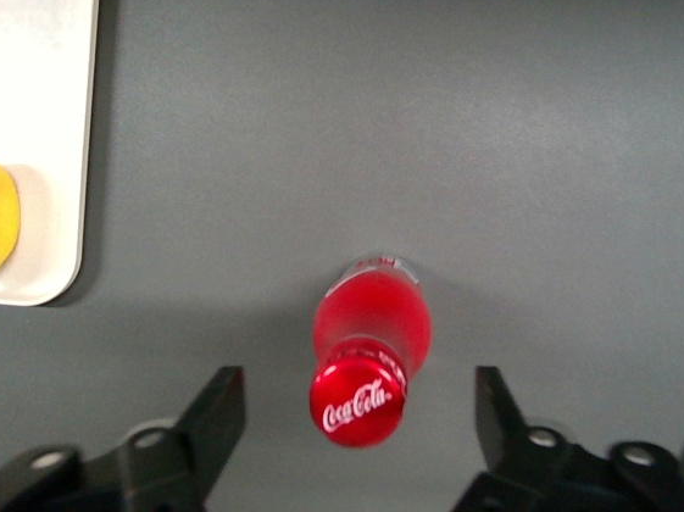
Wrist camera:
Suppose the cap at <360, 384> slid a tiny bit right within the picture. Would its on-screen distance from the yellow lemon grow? Yes.
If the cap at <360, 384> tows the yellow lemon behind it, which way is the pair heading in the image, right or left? Right.
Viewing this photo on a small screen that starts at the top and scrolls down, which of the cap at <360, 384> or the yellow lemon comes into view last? The cap.
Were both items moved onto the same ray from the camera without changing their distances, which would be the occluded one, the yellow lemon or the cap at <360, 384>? The yellow lemon.
